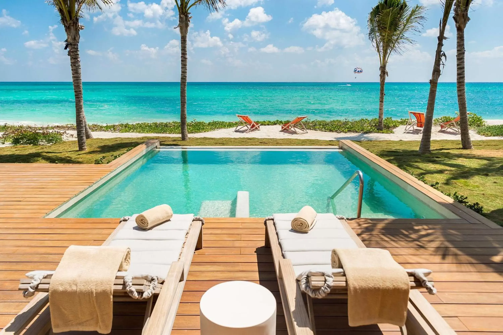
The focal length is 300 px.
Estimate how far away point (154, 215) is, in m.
3.248
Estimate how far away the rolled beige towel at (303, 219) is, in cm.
316.6
